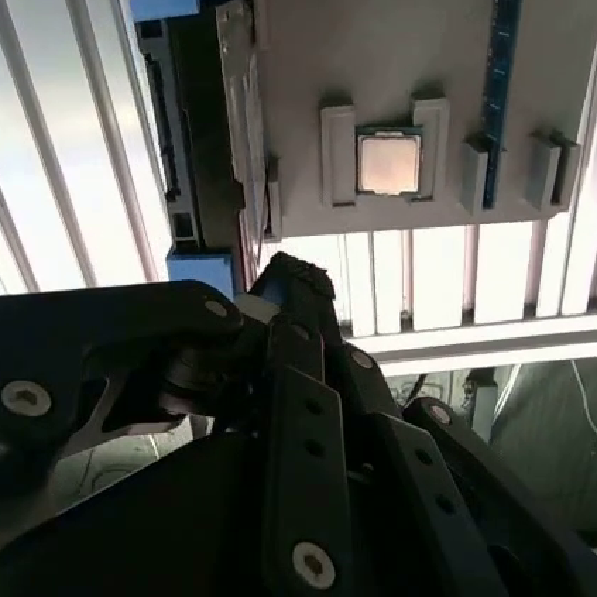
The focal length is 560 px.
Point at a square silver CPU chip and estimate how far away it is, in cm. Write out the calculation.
Pixel: (388, 153)
Opposite edges: (389, 131), (389, 194)
Span in pixels = 194 - 131 = 63 px
Physical span ≈ 3.2 cm
Depth = focal length × physical span / span in pixels = 560 × 3.2 / 63 = 28.4 cm
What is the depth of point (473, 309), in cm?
36.8
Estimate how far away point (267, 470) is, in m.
0.08
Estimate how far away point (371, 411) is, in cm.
10.9
